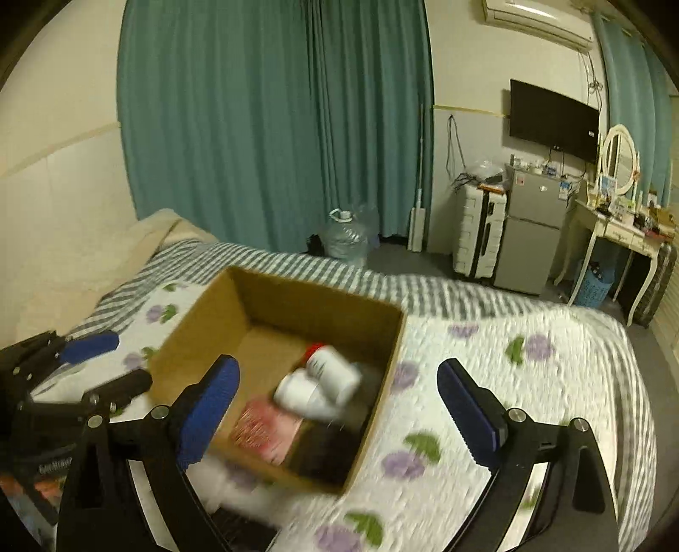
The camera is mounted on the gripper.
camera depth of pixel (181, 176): 98.5 cm
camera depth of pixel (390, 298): 40.0 cm
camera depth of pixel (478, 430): 6.8 cm
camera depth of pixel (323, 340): 33.8 cm
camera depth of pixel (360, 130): 180.2 cm
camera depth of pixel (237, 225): 136.0 cm
